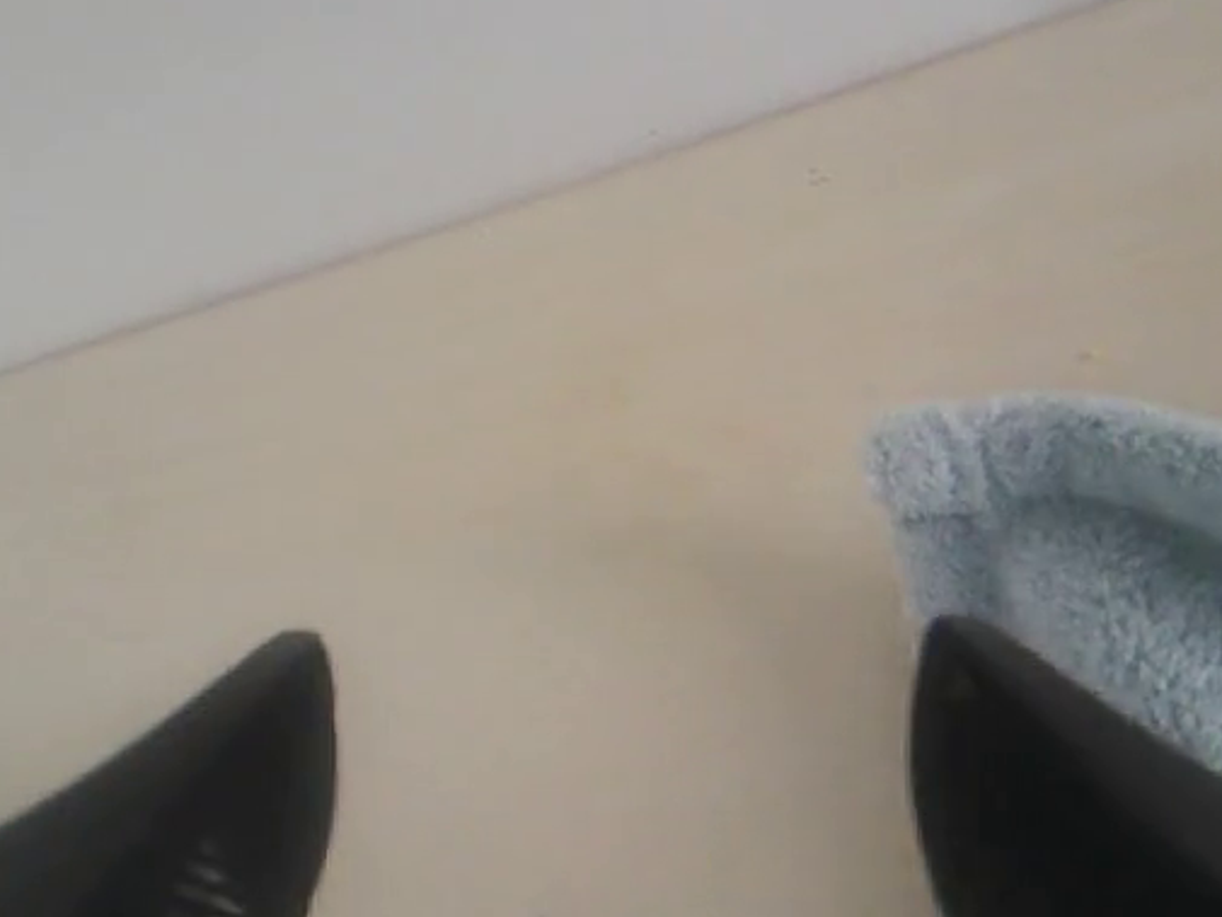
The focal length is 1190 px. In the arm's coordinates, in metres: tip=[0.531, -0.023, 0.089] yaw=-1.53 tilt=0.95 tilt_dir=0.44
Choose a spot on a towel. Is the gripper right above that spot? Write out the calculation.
Towel: at (1201, 567)
Spot straight below the gripper: (940, 900)
Error right in the image: about 0.052 m
Error up in the image: about 0.049 m
Image right, in the arm's axes = (cos(yaw), sin(yaw)) = (cos(-1.53), sin(-1.53)) = (0.041, -0.999)
Image up, in the arm's axes = (-sin(yaw), cos(yaw)) = (0.999, 0.041)
Move = error right * image right + error up * image up = 0.052 * (0.041, -0.999) + 0.049 * (0.999, 0.041) = (0.051, -0.050) m
Goal = tip + move = (0.531, -0.023) + (0.051, -0.050) = (0.582, -0.073) m
Distance to move = sqrt(0.051^2 + (-0.050)^2) = 0.071 m
Lined up (within 0.02 m)? 0.071 >= 0.02, so no
